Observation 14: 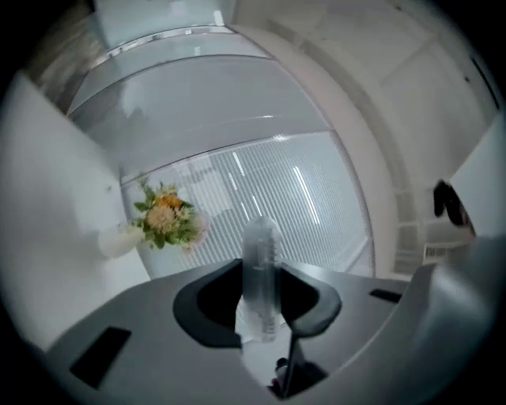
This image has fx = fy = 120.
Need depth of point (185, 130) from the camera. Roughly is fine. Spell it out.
twenty inches

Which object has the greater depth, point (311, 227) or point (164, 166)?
point (311, 227)

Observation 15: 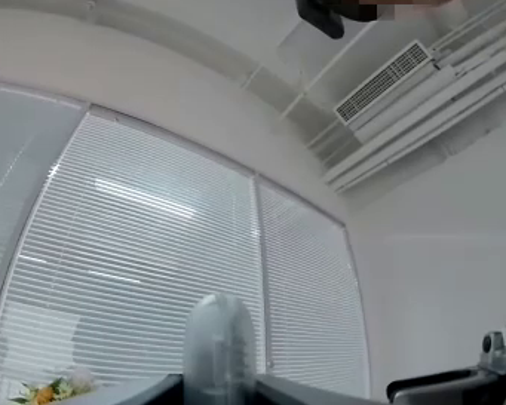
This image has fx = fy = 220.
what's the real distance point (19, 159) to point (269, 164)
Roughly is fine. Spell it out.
fifty-seven inches

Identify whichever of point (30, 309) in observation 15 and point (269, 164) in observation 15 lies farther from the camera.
point (269, 164) in observation 15

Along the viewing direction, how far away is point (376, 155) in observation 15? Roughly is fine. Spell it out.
seventy-nine inches

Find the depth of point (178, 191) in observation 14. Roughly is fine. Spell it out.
nineteen inches

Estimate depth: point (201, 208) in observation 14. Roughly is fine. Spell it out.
twenty inches

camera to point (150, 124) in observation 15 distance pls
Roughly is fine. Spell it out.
forty-four inches

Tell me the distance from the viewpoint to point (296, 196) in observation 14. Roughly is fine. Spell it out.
twenty-five inches

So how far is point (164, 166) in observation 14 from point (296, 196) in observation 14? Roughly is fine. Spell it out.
twenty-seven inches

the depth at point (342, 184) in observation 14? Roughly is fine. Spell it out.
thirty inches

